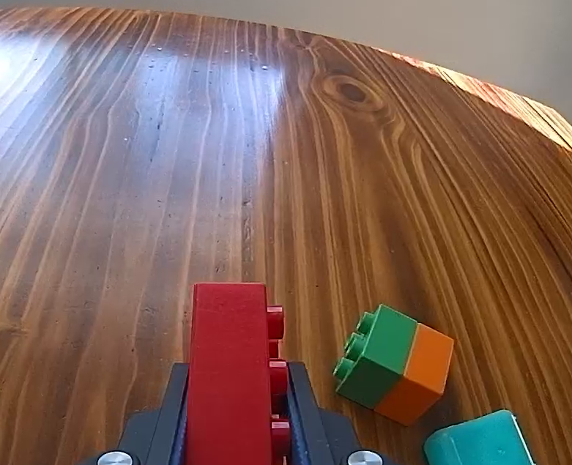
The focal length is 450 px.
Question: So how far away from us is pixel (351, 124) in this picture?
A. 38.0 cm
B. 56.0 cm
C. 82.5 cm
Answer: A.

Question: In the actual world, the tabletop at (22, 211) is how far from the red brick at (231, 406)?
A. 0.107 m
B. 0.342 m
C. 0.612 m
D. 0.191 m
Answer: D.

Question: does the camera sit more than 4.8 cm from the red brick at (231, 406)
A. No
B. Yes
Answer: B.

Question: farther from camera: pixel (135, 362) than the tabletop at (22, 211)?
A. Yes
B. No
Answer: B.

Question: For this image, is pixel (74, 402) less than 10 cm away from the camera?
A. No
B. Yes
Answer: A.

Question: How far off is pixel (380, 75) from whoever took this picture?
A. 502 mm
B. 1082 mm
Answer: A.

